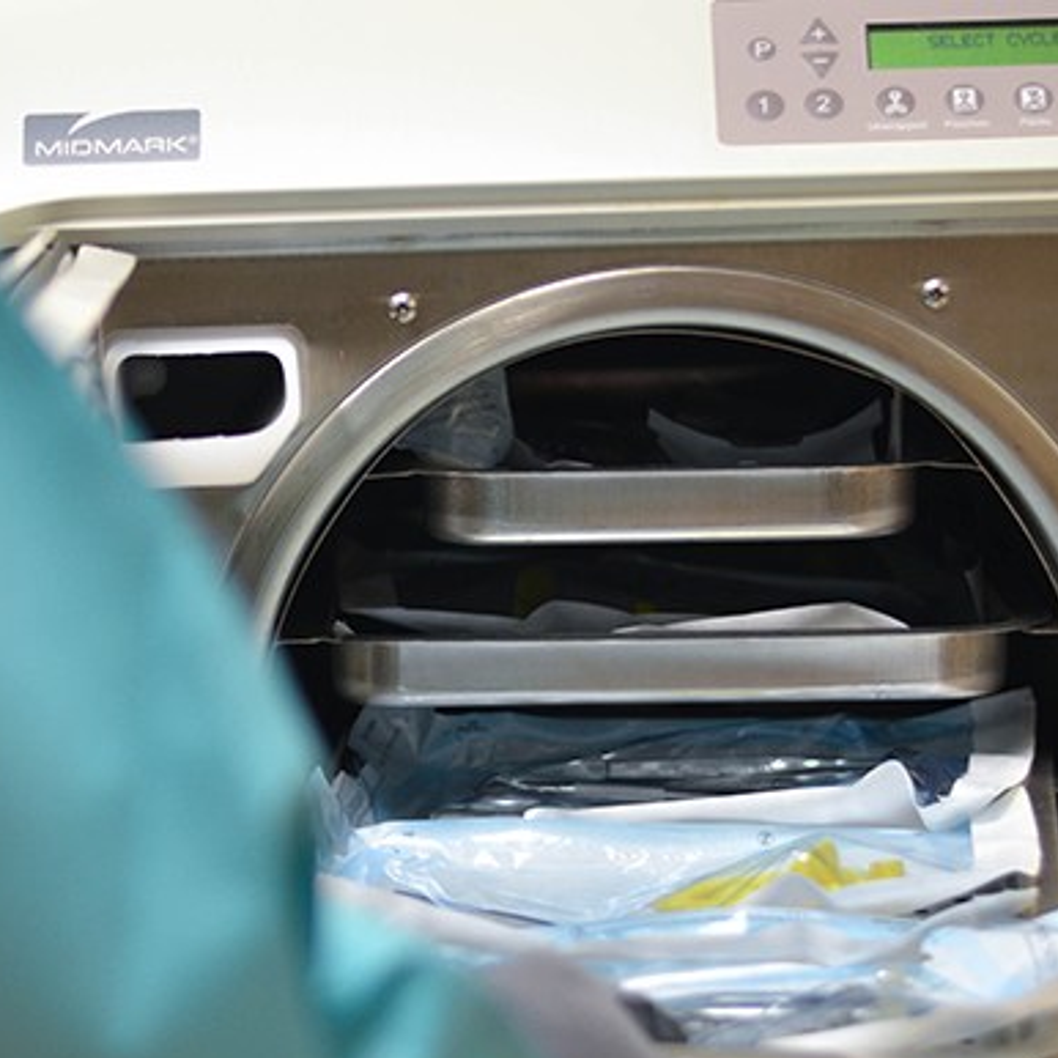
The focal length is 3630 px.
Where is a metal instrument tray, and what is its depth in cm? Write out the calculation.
Pixel: (675, 667)
Endpoints: (335, 672), (1004, 661)
Span in pixels = √((1004 - 335)² + (672 - 661)²) = 669 px
Physical span ≈ 23.0 cm
Depth = focal length · physical span / span in pixels = 3630 · 23.0 / 669 = 124.8 cm
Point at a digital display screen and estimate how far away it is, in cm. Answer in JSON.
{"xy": [993, 45], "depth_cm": 119.3}
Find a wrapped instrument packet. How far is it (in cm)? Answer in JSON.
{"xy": [746, 875], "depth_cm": 118.2}
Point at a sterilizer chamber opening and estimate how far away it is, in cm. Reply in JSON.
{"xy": [686, 541], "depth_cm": 130.5}
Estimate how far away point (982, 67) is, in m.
1.191
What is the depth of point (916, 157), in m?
1.180
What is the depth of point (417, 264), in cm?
121.1
